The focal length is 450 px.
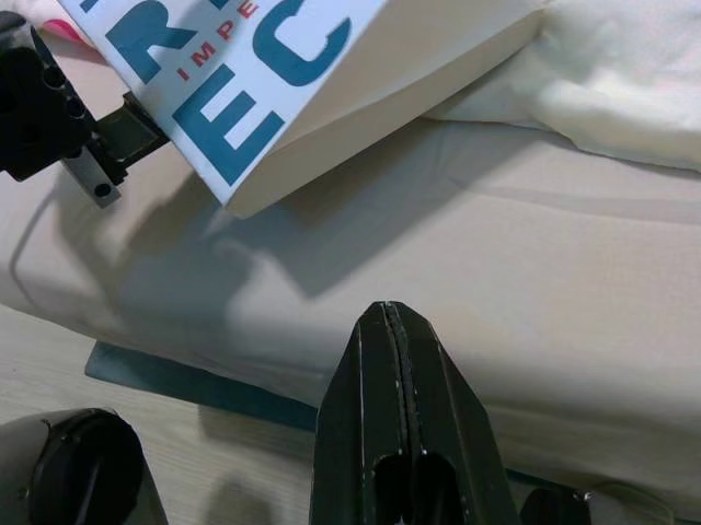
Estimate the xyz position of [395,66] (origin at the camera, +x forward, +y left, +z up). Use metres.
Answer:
(0.128, -0.012, 0.055)

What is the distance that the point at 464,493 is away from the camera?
2.41 inches

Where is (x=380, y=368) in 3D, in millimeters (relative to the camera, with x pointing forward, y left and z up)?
(78, -5, -18)

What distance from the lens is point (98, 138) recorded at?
15.8cm

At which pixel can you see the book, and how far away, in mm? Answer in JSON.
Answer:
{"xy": [251, 65], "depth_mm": 135}

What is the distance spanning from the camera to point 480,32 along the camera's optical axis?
0.457 ft

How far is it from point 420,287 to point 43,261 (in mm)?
176

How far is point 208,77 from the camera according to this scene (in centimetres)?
14.3

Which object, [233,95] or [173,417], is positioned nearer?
[233,95]

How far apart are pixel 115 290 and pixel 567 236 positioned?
0.584 feet

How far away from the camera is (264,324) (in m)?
0.170

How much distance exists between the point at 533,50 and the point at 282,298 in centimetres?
12.4

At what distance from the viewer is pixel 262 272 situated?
17.1 centimetres

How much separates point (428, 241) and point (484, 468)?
9.8 centimetres

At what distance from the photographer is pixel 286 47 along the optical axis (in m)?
0.130

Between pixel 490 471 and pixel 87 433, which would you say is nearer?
pixel 490 471

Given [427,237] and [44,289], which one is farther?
[44,289]

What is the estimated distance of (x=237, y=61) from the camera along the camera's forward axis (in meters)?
0.138
